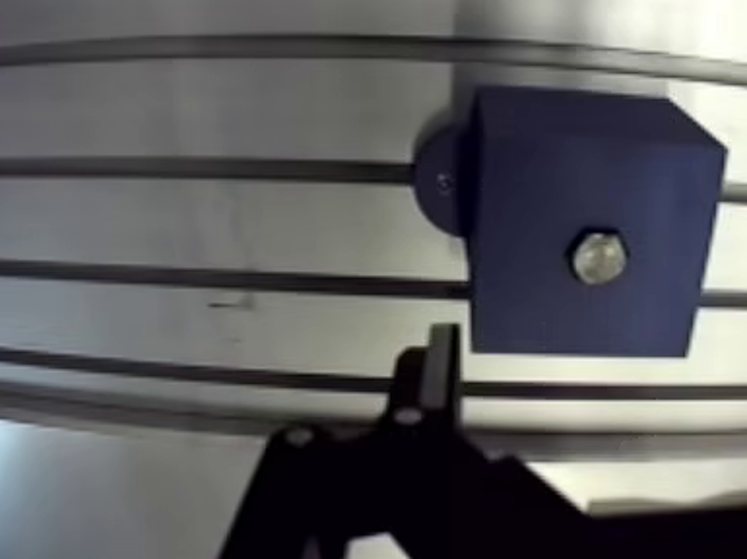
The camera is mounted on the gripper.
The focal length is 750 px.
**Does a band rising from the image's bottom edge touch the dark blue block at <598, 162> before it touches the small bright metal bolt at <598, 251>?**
no

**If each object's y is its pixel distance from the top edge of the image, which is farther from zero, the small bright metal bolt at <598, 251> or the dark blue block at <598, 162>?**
the small bright metal bolt

